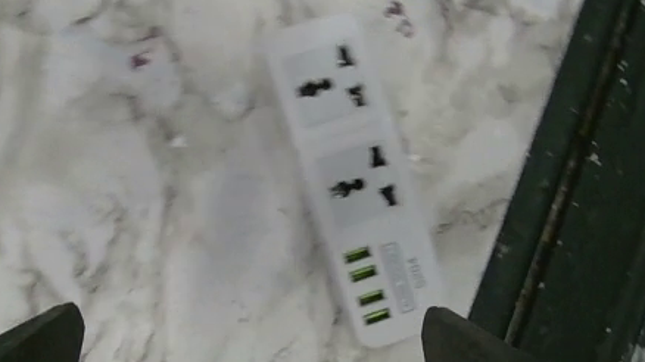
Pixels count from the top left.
In order to align with the white power strip at (354,177), should the arm translate left or right? Tell me briefly. Answer: My answer: right.
Would a 7.1 in advance of the TCP along its approach vector fall short of the white power strip at (354,177)? Answer: no
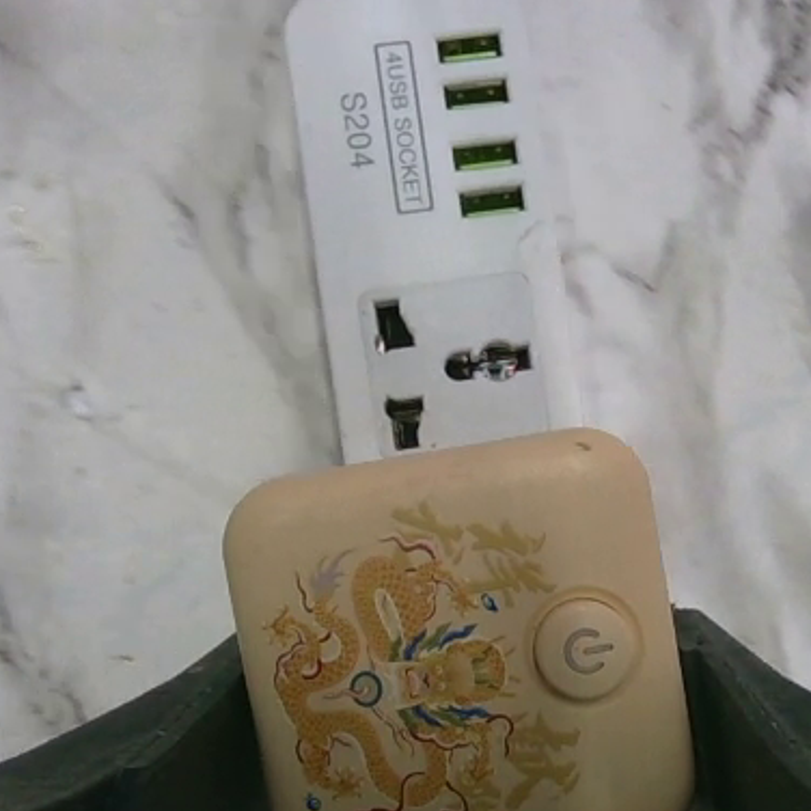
In order to align with the white power strip, should the arm translate left or right? Tell me briefly. Answer: My answer: left.
Would a 2 in advance of the TCP along its approach vector fall short of the white power strip? Answer: yes
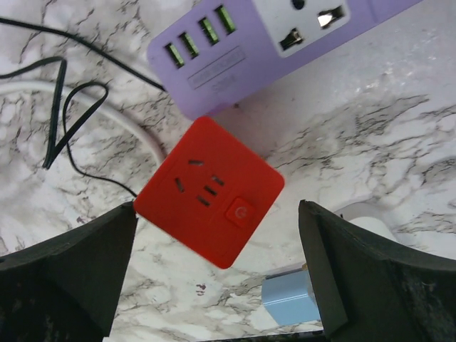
In order to align with the purple strip at (271,43), should the arm translate left or right? Tell me briefly. Answer: My answer: right.
Would a 1 in advance of the TCP along its approach vector fall short of the purple strip at (271,43)? Answer: yes
